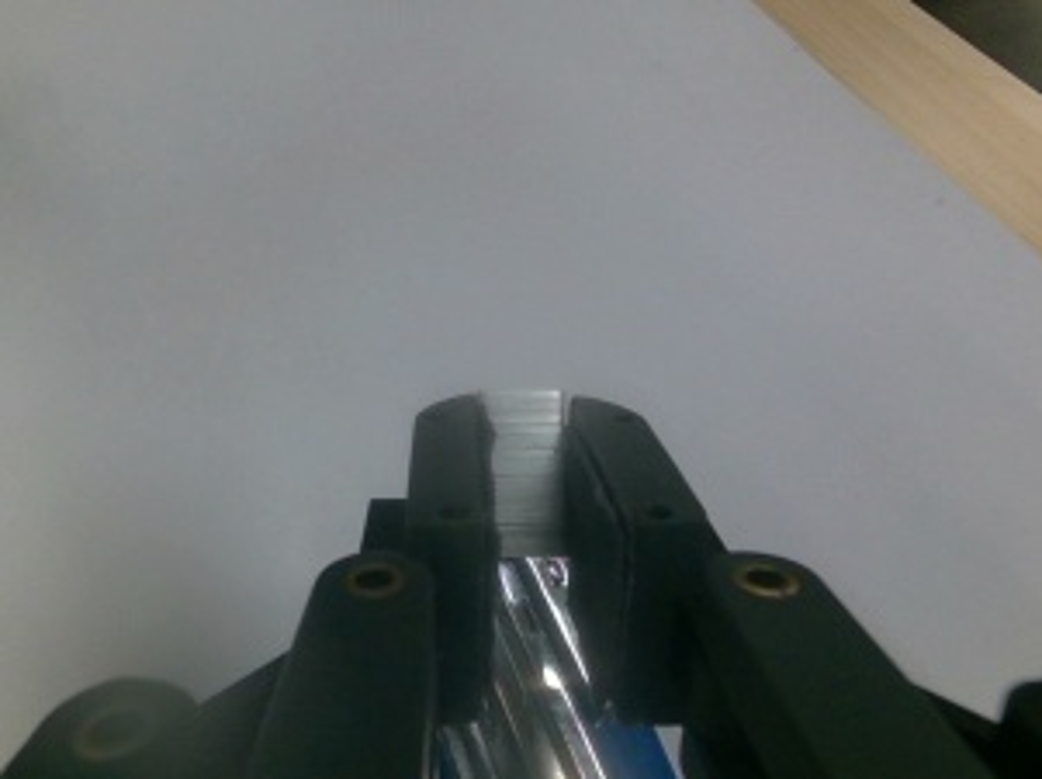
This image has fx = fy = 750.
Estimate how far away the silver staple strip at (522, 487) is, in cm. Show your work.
Real size ≈ 2.3 cm
Edges: (522, 392), (522, 555)
Size in the image = 555 - 392 = 163 px
Depth = focal length × real size / size in the image = 750 × 2.3 / 163 = 10.6 cm
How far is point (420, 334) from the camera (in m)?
0.21
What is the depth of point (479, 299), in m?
0.22
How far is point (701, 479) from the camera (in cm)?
18.5
